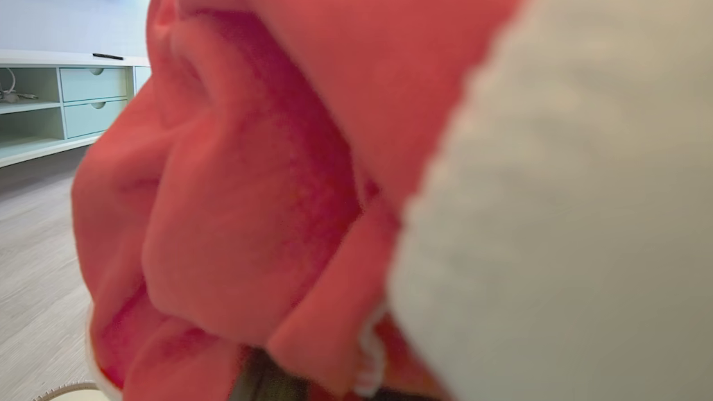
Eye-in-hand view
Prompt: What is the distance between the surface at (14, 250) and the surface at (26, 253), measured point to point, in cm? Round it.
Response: Measured point to point, the surface at (14, 250) and the surface at (26, 253) are 4cm apart.

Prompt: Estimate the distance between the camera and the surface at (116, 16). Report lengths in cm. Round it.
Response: In camera coordinates, the surface at (116, 16) has a depth of 178cm.

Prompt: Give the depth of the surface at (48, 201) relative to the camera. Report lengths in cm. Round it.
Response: The range from the camera to the surface at (48, 201) is 118cm.

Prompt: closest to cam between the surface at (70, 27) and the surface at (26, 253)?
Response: Of the surface at (70, 27) and the surface at (26, 253), the lower depth value goes to the surface at (26, 253).

